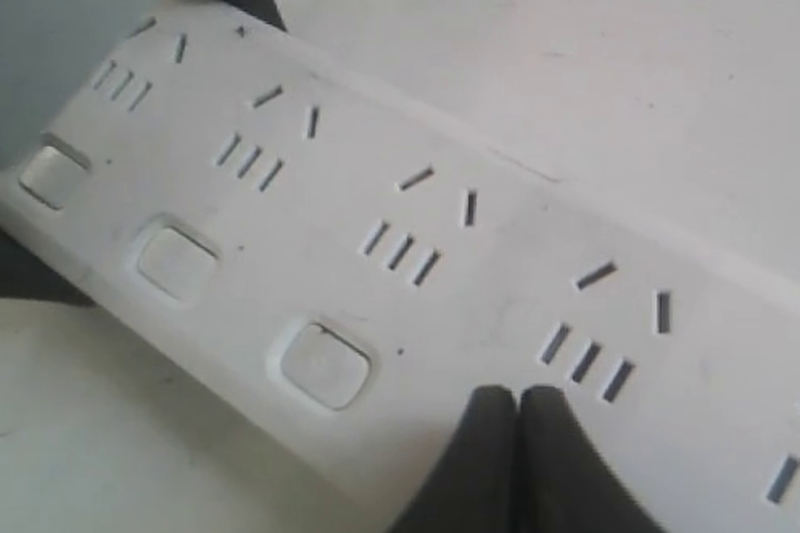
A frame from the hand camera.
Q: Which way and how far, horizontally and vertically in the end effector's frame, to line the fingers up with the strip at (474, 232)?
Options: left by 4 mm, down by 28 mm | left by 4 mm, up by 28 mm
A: left by 4 mm, up by 28 mm
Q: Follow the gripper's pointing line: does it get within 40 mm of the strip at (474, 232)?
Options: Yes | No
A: Yes
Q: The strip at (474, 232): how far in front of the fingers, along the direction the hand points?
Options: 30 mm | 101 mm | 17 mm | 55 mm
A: 30 mm
